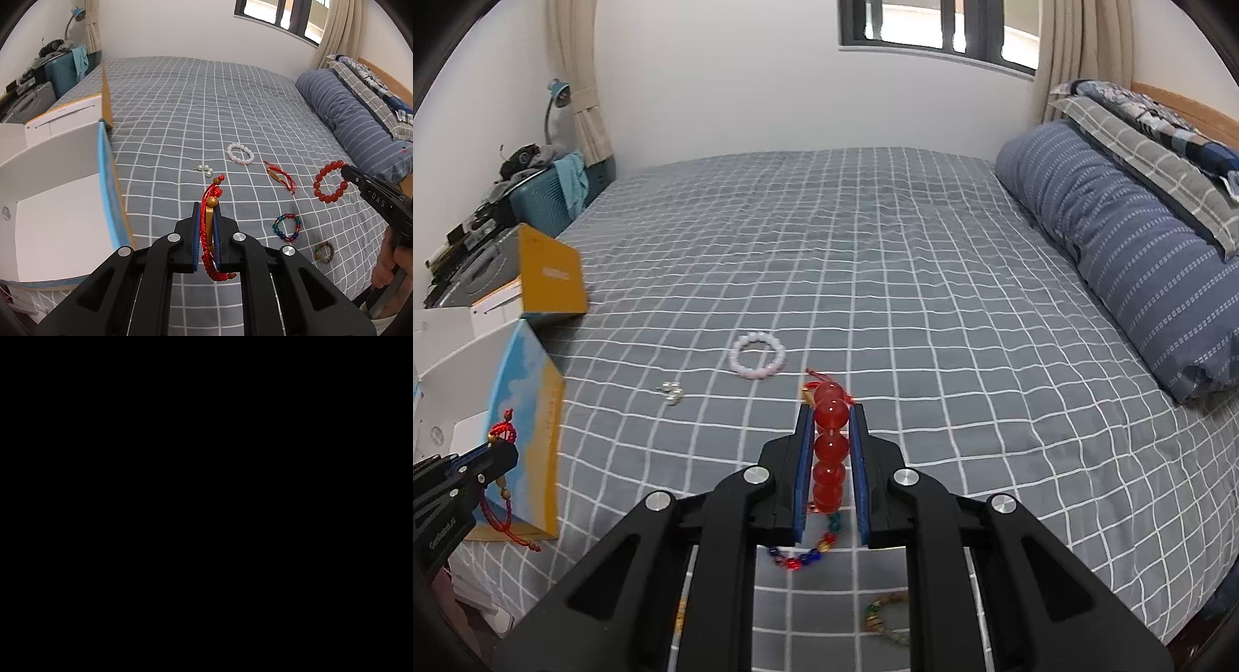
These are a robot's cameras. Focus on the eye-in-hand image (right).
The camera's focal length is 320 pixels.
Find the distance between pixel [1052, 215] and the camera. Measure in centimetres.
~56.3cm
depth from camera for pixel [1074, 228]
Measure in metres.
~0.487m
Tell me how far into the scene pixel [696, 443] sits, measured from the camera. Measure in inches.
~10.7in
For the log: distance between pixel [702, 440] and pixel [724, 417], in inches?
~1.3in
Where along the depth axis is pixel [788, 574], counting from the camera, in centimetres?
~19.1cm
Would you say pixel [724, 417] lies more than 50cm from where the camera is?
No
